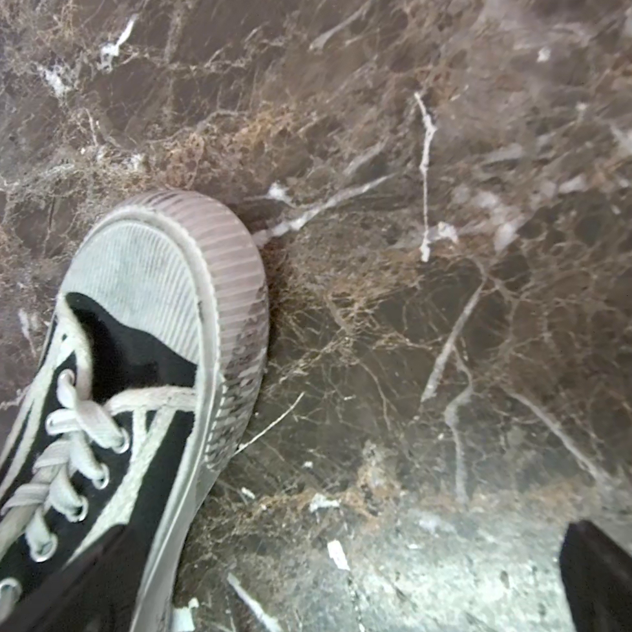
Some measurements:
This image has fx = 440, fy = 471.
the sneaker range from camera: 16 cm
L/R of the sneaker w.r.t. gripper: left
